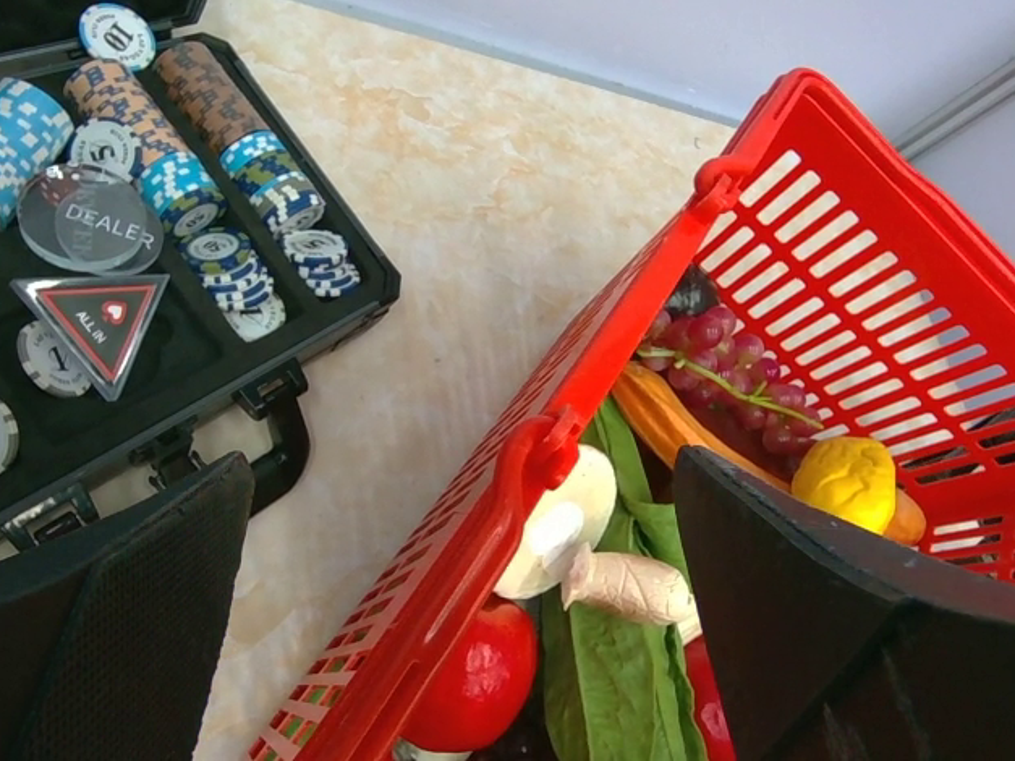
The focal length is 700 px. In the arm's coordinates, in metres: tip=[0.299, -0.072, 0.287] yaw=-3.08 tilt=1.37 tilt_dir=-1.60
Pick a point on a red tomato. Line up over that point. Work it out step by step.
Red tomato: pixel (476, 695)
Where the gripper would land: (244, 621)
Gap right in the image ≈ 0.084 m
Gap up in the image ≈ -0.037 m
Image right, in the arm's axes = (cos(yaw), sin(yaw)) = (cos(-3.08), sin(-3.08)) = (-0.998, -0.062)
Image up, in the arm's axes = (-sin(yaw), cos(yaw)) = (0.062, -0.998)
Move = gap right × image right + gap up × image up = 0.084 × (-0.998, -0.062) + (-0.037) × (0.062, -0.998) = (-0.086, 0.032) m
Target = tip + move = (0.299, -0.072) + (-0.086, 0.032) = (0.213, -0.040) m
Length of the move = √((-0.086)² + 0.032²) = 0.092 m
Lined up to begin with (within 0.02 m)? 0.092 ≥ 0.02, so no
